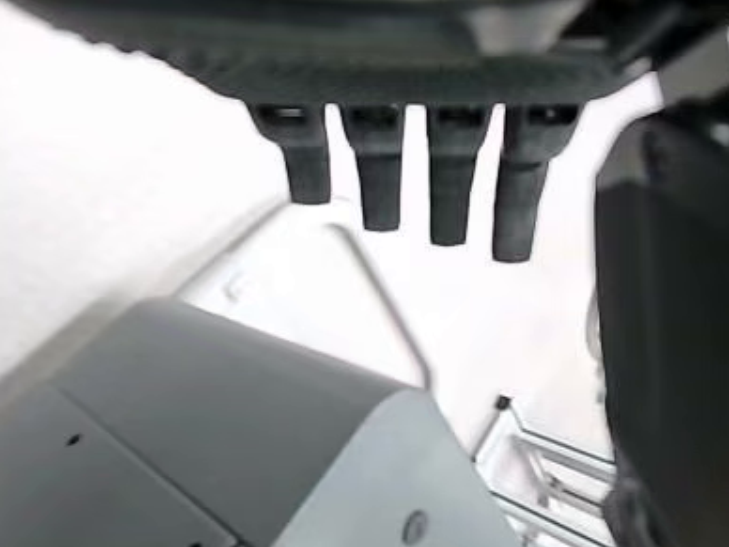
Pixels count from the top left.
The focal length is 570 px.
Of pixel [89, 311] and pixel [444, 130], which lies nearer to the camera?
pixel [444, 130]
